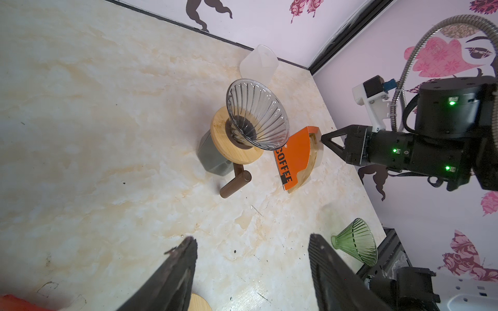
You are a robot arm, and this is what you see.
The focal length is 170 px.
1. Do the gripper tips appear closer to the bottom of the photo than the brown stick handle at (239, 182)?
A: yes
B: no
A: yes
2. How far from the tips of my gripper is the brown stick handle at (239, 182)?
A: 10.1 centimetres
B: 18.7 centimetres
B: 18.7 centimetres
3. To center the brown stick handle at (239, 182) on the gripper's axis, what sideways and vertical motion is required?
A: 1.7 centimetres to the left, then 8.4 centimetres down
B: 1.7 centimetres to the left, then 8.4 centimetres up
A: 1.7 centimetres to the left, then 8.4 centimetres down
